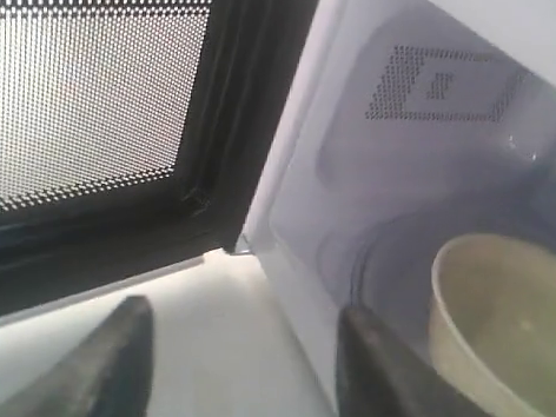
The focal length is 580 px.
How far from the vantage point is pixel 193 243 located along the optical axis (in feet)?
1.237

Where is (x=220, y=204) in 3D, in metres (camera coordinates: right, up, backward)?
(-0.036, 0.003, -0.365)

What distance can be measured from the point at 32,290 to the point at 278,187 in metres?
0.151

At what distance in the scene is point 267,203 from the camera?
342 millimetres

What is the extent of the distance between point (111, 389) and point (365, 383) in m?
0.043

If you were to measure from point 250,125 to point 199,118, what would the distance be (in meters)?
0.035

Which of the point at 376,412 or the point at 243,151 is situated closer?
the point at 376,412

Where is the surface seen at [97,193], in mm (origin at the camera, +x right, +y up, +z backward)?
(-106, 9, -337)

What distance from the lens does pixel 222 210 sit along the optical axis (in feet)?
1.204

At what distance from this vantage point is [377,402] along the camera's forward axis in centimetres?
9.9

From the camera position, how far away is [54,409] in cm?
7.5

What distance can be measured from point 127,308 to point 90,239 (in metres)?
0.248

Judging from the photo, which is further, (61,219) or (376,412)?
(61,219)

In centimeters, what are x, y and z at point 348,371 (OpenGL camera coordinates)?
(1.4, -3.2, -11.6)

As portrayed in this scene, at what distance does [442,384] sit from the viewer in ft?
0.293

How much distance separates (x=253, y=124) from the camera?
0.321 meters

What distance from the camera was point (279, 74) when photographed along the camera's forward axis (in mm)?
296

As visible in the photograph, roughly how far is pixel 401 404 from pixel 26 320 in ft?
0.947

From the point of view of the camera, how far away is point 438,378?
9.1cm

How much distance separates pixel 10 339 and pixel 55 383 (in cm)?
26.2
